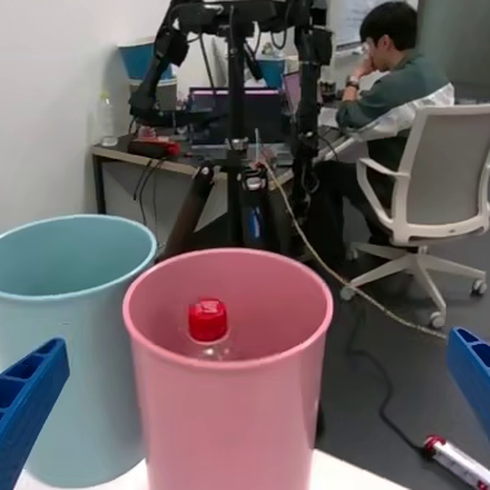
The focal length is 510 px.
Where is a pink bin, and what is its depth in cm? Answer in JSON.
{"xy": [228, 420], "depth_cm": 34.8}
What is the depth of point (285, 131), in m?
2.116
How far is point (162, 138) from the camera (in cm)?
201.9
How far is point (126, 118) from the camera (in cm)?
211.1
